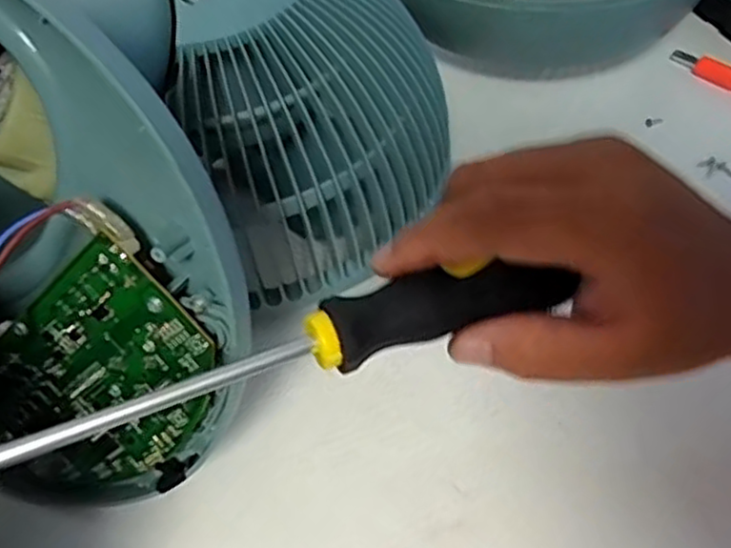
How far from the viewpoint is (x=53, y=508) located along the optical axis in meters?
0.33

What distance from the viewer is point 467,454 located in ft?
1.07

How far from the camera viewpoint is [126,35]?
316 mm

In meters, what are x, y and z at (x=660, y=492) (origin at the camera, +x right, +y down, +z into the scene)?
(0.129, 0.095, 0.308)

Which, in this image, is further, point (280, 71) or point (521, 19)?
point (521, 19)

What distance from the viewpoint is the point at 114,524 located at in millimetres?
328

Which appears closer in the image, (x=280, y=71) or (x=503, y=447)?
(x=503, y=447)

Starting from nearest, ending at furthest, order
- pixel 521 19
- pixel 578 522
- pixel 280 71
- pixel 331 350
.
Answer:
pixel 331 350 → pixel 578 522 → pixel 280 71 → pixel 521 19

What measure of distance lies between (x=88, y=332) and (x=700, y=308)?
214 millimetres

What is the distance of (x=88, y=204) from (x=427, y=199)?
10.27 inches

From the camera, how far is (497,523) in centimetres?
31.0

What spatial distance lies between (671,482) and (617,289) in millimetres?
155

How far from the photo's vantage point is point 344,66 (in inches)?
15.24

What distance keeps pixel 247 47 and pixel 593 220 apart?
9.20 inches

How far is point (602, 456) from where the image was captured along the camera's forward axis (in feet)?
1.04

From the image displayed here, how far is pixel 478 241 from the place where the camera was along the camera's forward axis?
7.60 inches

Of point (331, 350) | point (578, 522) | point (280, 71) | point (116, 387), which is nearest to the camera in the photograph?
point (331, 350)

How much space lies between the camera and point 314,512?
32.3cm

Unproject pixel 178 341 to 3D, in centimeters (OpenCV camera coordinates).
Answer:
(-6.7, 2.4, 25.6)

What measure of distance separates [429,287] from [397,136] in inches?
9.23

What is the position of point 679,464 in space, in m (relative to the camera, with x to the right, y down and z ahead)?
(0.138, 0.083, 0.310)

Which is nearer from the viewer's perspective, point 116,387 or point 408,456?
point 116,387
